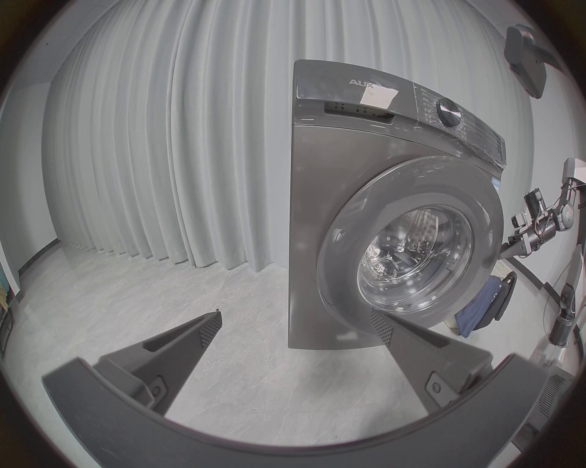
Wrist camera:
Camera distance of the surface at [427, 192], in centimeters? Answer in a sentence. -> The camera sees the surface at [427, 192] at a depth of 23.8 centimeters.
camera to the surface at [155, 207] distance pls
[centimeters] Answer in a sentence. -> The estimated depth of the surface at [155, 207] from the camera is 76.7 centimeters.
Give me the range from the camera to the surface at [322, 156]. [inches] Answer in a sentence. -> The surface at [322, 156] lies at roughly 9.6 inches from the camera.
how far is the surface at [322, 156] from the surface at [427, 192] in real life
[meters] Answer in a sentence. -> The vector from the surface at [427, 192] to the surface at [322, 156] has a length of 0.210 meters.
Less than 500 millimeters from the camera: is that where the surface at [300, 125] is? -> yes
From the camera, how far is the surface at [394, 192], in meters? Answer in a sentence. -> The distance from the camera to the surface at [394, 192] is 0.238 meters.
